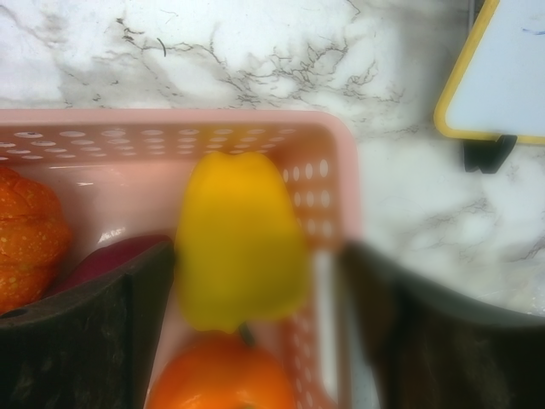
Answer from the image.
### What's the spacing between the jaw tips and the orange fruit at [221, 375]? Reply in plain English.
The orange fruit at [221, 375] sits 70 millimetres from the gripper's fingertips.

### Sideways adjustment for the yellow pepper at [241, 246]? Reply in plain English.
Measured left/right from the fingertips, the yellow pepper at [241, 246] sits 8 millimetres left.

